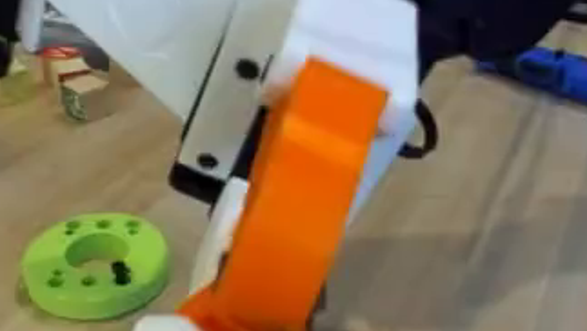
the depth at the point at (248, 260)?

0.131 m

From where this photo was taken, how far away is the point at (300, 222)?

0.132 m

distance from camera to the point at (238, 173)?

0.235 m

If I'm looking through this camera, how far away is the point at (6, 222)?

0.471 m

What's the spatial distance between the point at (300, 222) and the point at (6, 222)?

0.397 m

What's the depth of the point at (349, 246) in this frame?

0.462 m

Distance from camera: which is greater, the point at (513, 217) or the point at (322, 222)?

the point at (513, 217)

